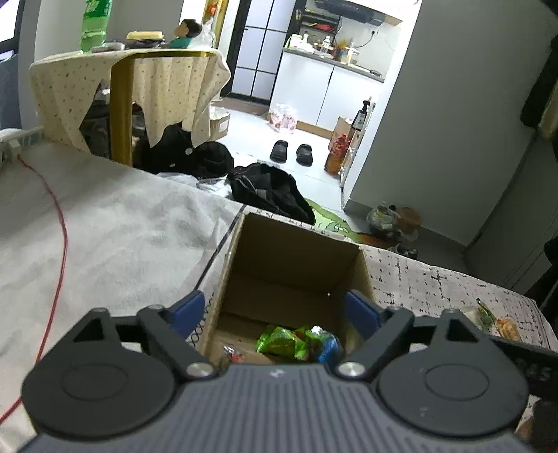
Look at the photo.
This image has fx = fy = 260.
- the spot at (344, 265) observed depth (meters): 0.3
- 3D distance between the spot at (344, 265) and the spot at (95, 324) (meters): 0.3
- depth of the spot at (436, 255) (meters): 1.3
- camera depth of the spot at (246, 135) (meters): 2.0
- the spot at (295, 131) distance from viewpoint (meters): 2.3
